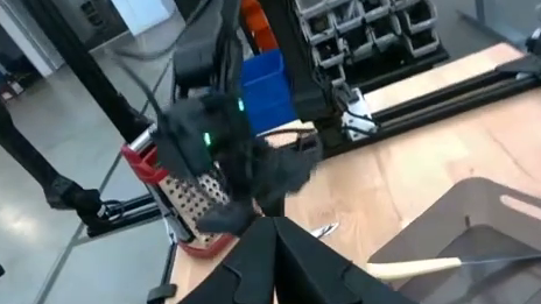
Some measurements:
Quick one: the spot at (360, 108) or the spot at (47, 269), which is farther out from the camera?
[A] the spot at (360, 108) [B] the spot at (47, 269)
[B] the spot at (47, 269)
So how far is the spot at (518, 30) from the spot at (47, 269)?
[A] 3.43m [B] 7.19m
[A] 3.43m
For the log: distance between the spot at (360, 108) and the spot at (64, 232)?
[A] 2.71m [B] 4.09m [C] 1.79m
[A] 2.71m
